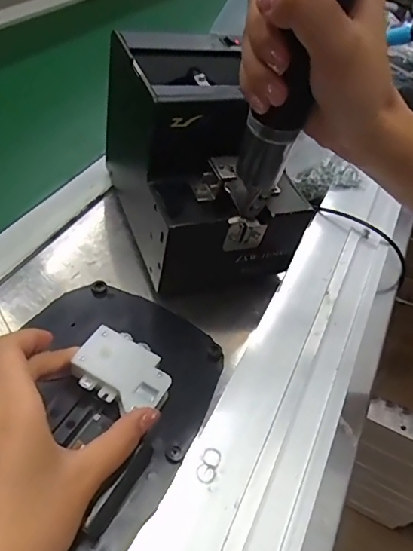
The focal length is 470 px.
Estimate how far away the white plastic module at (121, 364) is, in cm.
30.6
